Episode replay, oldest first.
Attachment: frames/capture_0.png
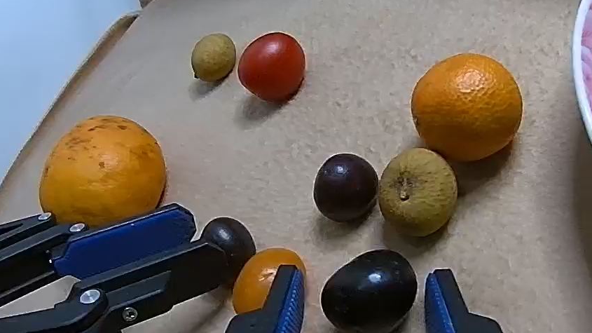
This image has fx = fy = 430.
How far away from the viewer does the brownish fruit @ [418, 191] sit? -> around 12.5cm
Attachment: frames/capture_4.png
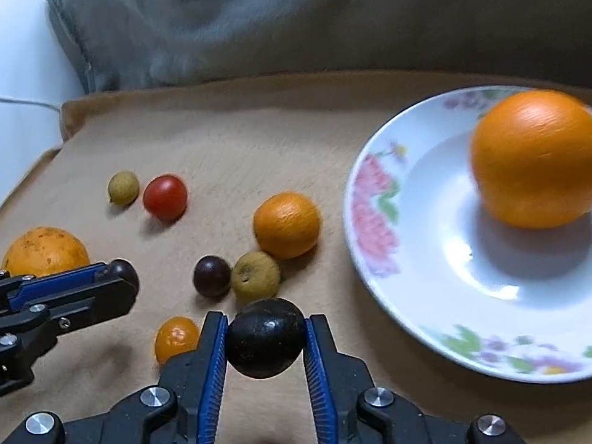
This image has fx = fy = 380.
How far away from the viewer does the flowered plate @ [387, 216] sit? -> around 17.6cm
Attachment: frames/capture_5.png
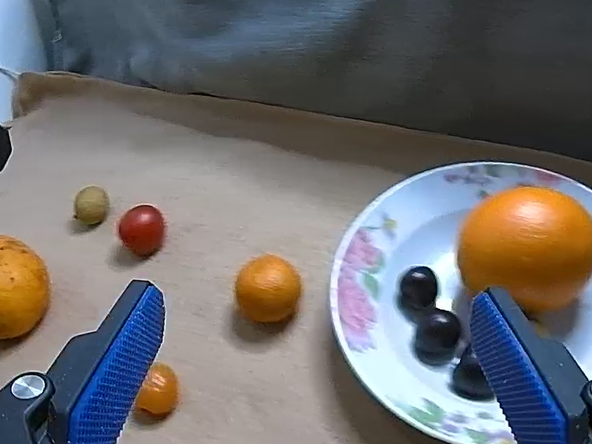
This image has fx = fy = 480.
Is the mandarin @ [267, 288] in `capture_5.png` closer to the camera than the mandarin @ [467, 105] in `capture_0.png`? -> no
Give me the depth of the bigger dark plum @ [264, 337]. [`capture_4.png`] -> around 10.8cm
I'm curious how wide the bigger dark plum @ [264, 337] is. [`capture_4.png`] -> around 2.8cm
